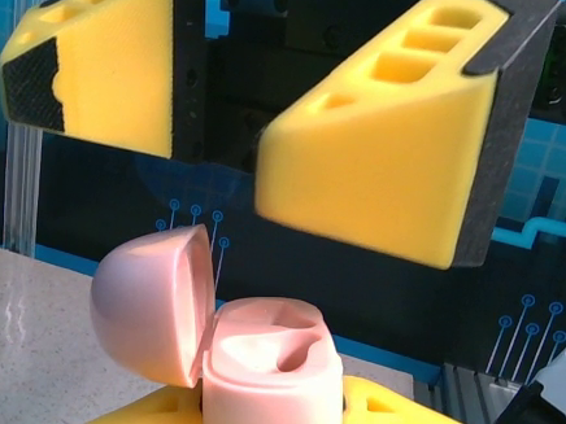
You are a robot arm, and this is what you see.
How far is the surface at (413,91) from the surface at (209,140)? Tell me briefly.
My estimate is 0.115 metres.
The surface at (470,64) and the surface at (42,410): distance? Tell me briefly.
It comes to 0.532 metres.
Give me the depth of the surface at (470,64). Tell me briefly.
That's 0.082 metres.
